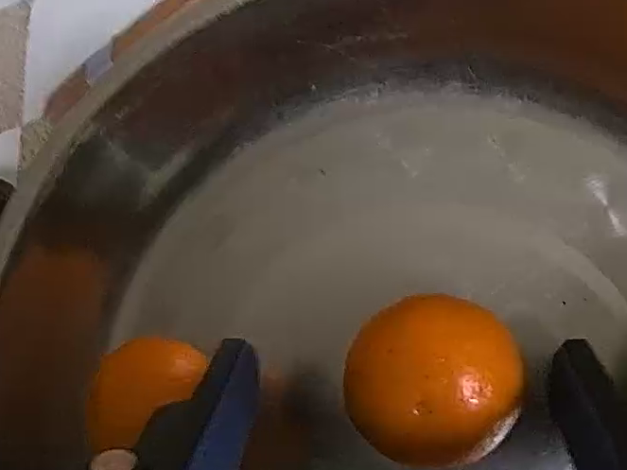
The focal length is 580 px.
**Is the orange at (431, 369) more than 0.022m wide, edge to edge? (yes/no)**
yes

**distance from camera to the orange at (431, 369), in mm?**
103mm

